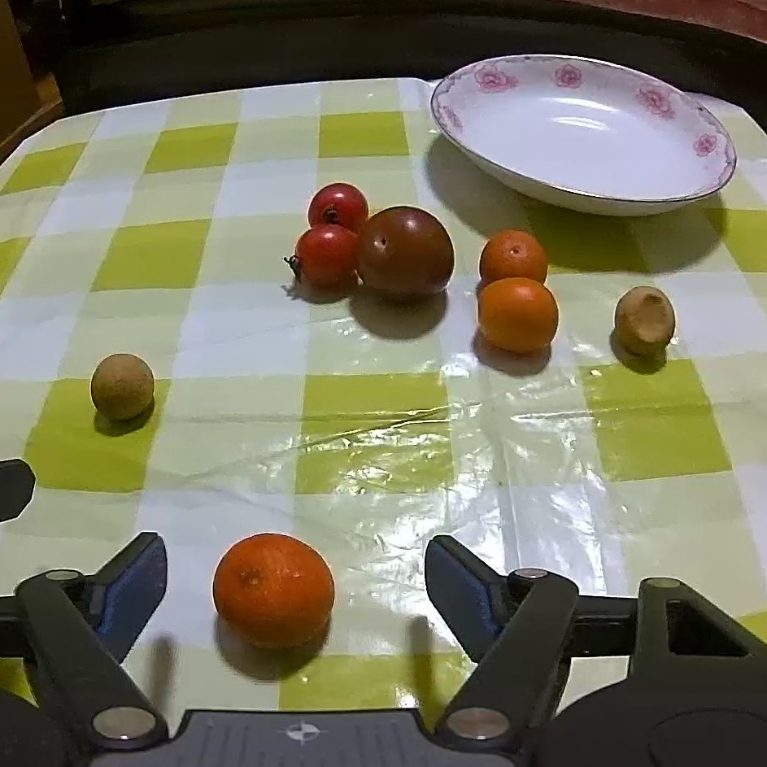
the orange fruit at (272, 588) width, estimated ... 1.4 inches.
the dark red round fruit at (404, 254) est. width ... 1.6 inches.
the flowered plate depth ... 13.1 inches.
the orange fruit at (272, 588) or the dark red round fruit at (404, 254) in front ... The orange fruit.
